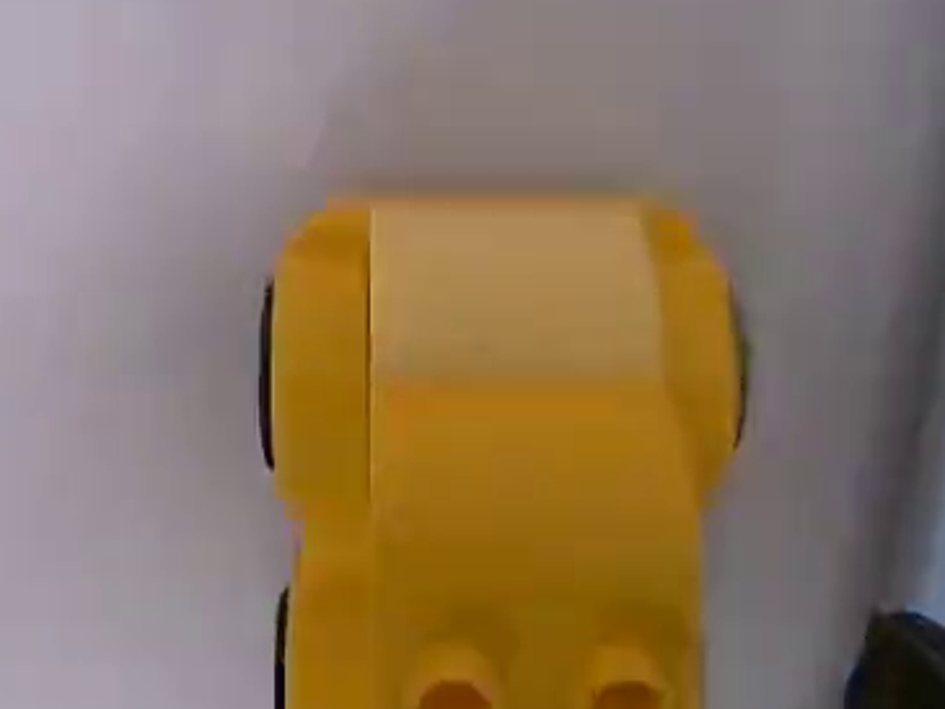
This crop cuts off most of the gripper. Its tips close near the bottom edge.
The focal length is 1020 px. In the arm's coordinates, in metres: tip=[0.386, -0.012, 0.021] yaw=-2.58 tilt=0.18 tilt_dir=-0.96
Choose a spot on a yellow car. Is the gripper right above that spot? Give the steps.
Yellow car: at (524, 477)
Spot straight below the gripper: (378, 676)
Error right in the picture: about 0.013 m
Error up in the picture: about 0.018 m
Picture right, in the arm's axes = (cos(yaw), sin(yaw)) = (cos(-2.58), sin(-2.58)) = (-0.846, -0.533)
Picture up, in the arm's axes = (-sin(yaw), cos(yaw)) = (0.533, -0.846)
Move = error right * picture right + error up * picture up = 0.013 * (-0.846, -0.533) + 0.018 * (0.533, -0.846) = (-0.001, -0.022) m
Target = tip + move = (0.386, -0.012) + (-0.001, -0.022) = (0.385, -0.034) m
Distance to move = sqrt((-0.001)^2 + (-0.022)^2) = 0.022 m
Lined up (within 0.02 m)? 0.022 >= 0.02, so no
